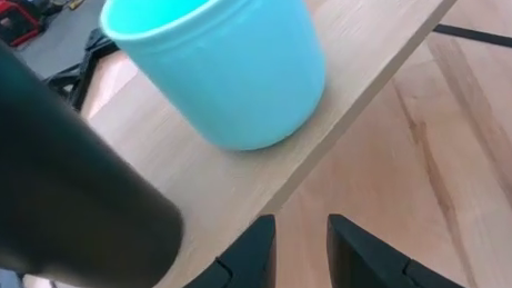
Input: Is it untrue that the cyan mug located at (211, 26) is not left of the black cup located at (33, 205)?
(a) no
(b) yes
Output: (a) no
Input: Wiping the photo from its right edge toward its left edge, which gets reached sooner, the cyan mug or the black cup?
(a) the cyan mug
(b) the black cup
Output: (a) the cyan mug
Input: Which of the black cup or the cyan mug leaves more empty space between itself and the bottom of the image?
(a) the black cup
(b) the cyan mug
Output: (b) the cyan mug
